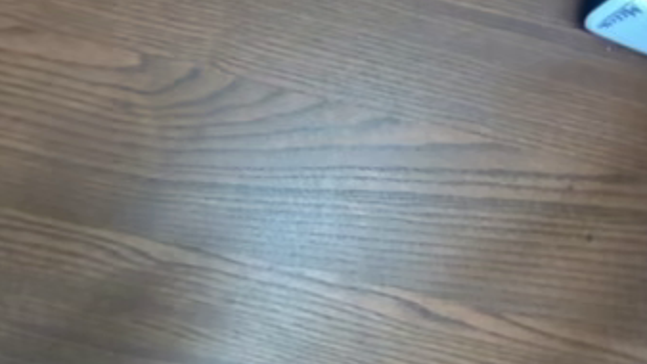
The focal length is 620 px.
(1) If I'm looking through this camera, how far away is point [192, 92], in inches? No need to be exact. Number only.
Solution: 17
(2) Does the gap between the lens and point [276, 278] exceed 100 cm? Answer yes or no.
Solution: no
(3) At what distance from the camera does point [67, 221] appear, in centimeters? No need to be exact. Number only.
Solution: 40
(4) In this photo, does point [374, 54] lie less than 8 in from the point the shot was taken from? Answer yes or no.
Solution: no
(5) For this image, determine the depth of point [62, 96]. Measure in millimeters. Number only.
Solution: 405
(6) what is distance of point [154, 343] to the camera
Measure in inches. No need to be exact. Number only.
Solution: 16
